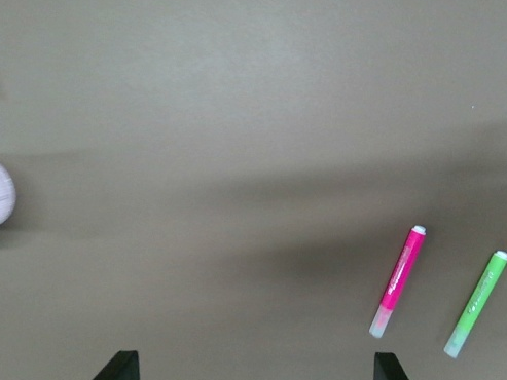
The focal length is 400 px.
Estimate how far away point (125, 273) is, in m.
0.43
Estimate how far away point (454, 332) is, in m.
0.45
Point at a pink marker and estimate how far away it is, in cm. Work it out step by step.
Position in the image: (418, 234)
Opposite edges: (373, 336), (421, 226)
Size in the image = sqrt((421 - 373)**2 + (336 - 226)**2) = 120 px
Actual size ~ 13.7 cm
Depth = focal length * actual size / size in the image = 400 * 13.7 / 120 = 45.7 cm
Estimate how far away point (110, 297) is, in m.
0.43
